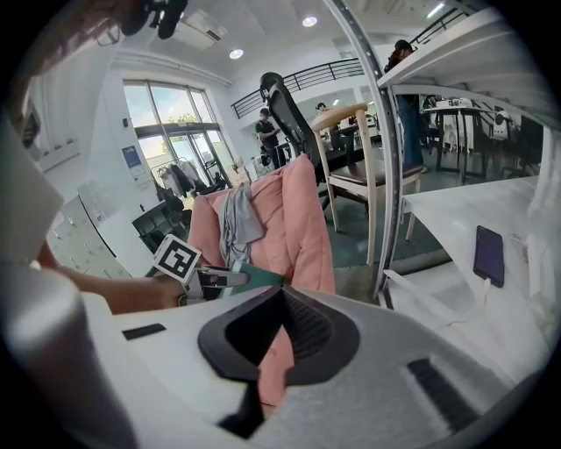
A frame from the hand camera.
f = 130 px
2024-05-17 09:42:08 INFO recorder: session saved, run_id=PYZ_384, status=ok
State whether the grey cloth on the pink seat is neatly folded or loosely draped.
The grey cloth is loosely draped over the pink seat.
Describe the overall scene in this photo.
A wide-angle view shows a bright, high-ceilinged room with large windows, white walls and a railed upper level. A pink padded seat with a grey cloth over it is in the middle, with a wooden chair and a black office chair behind it and a white shelf on the right. A few people are in the background, and parts of a gripper fill the foreground.
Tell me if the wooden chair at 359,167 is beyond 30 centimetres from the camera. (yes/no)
Yes
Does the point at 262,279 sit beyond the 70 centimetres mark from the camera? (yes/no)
No
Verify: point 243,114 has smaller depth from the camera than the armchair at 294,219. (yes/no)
No
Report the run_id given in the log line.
The run_id is PYZ_384.
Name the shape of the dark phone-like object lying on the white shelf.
It is a flat rectangle with rounded corners.
